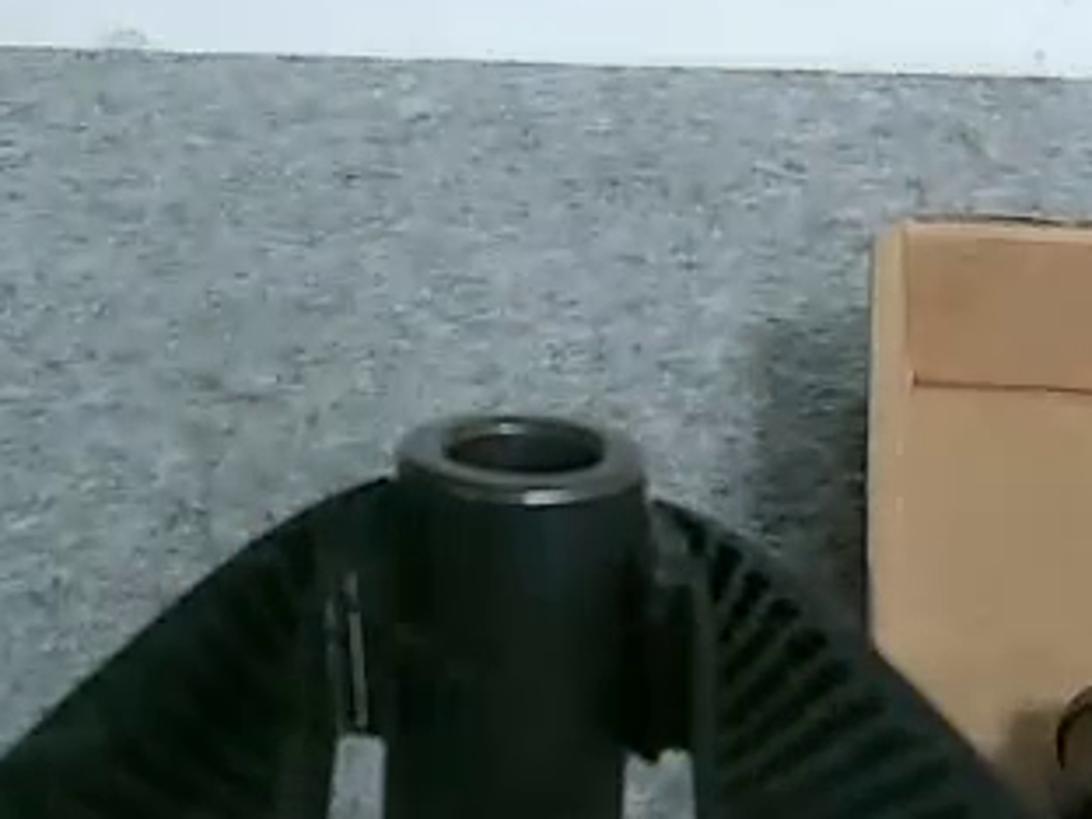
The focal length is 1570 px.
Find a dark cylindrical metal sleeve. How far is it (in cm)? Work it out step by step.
Pixel: (523, 512)
Edge pixels: (392, 677), (619, 680)
Apparent size = √((619 − 392)² + (680 − 677)²) = 227 px
True size ≈ 1.7 cm
Distance = focal length × true size ÷ apparent size = 1570 × 1.7 ÷ 227 = 11.8 cm
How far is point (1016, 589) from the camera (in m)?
0.28
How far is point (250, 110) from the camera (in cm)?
44.5
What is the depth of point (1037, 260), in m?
0.31
